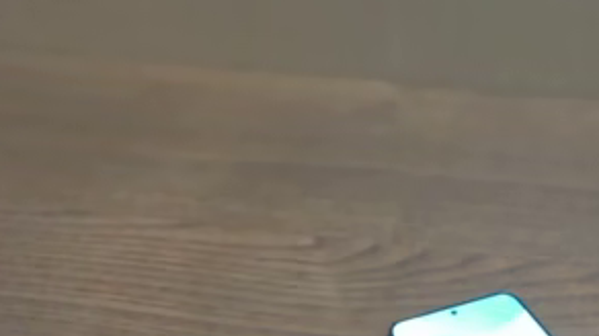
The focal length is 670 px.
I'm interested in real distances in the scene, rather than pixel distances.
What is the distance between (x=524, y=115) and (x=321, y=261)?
10.41 inches

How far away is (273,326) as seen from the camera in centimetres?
34.5

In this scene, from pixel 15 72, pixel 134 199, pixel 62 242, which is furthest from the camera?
pixel 15 72

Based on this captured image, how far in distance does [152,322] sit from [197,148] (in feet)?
0.618

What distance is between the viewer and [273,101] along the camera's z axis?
58.6 cm

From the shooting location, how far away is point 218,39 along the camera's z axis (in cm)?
63.8

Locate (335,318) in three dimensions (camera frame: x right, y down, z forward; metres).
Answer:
(0.020, 0.079, 0.348)

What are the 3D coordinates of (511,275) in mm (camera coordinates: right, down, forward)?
(123, 62, 374)

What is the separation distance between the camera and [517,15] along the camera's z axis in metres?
0.567

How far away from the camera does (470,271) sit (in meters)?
0.379

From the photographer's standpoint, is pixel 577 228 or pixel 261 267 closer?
pixel 261 267

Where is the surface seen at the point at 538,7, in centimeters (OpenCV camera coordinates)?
(20.7, -14.0, 55.9)

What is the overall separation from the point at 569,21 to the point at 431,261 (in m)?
0.294

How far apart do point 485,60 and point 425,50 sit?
0.180 feet

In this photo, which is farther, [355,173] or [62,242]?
[355,173]

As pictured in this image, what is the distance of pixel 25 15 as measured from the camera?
67.1 cm

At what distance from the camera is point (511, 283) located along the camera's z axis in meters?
0.369

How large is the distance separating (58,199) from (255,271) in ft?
0.507

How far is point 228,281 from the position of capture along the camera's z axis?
37.8 centimetres

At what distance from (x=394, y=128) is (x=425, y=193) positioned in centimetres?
9.8

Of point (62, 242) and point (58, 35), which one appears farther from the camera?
point (58, 35)

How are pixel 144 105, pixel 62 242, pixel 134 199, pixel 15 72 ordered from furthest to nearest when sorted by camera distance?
pixel 15 72, pixel 144 105, pixel 134 199, pixel 62 242

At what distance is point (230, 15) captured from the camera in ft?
2.047
